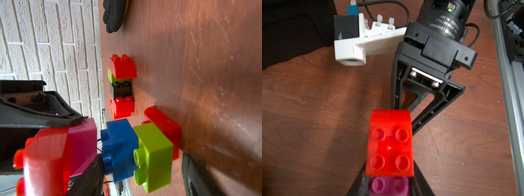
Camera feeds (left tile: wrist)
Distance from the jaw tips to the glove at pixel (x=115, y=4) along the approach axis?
~14.2cm
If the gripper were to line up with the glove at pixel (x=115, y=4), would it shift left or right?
left
